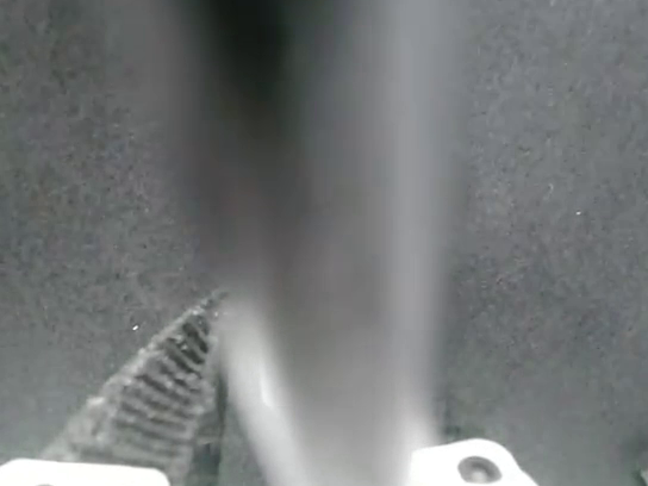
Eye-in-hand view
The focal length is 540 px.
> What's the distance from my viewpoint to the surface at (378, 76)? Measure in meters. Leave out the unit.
0.157
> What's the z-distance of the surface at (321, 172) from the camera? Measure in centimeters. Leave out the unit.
16.2
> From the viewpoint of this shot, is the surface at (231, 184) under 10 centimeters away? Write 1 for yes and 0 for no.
0
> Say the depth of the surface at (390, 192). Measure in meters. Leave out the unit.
0.166
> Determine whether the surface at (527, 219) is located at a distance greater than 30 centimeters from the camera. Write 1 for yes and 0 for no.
0
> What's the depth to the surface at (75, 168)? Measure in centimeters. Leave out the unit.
15.4
